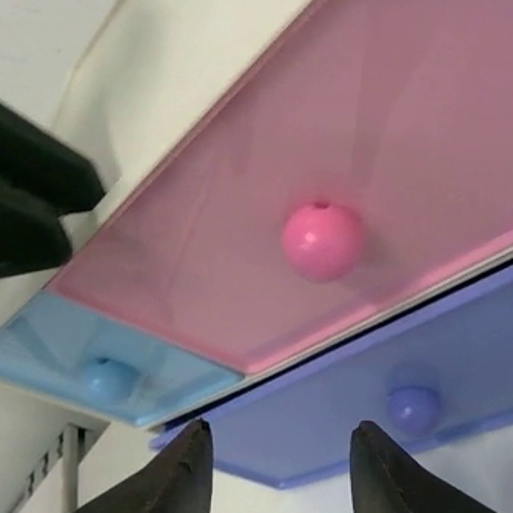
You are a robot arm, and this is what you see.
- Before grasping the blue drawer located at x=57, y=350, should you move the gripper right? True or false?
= False
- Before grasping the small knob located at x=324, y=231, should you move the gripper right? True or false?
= True
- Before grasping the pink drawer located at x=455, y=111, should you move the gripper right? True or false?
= True
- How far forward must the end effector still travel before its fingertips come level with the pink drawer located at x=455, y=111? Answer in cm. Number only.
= 2.8
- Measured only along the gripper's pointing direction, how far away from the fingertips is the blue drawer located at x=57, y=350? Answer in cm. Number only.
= 5.4
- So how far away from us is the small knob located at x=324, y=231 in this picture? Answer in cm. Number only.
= 13.7
